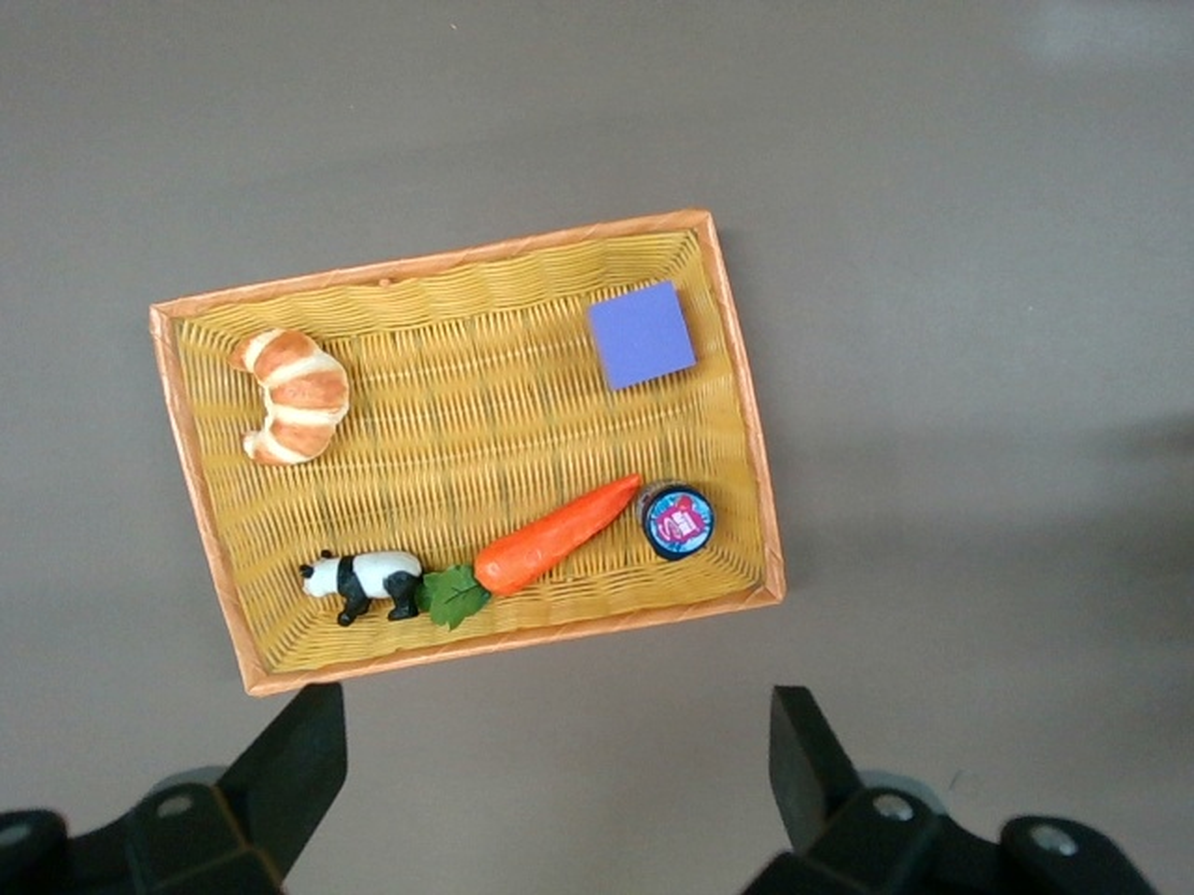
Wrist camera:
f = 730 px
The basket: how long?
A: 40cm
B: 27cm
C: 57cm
A
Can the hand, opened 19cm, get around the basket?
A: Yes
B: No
B
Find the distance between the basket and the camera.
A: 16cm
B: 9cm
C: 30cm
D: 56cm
D
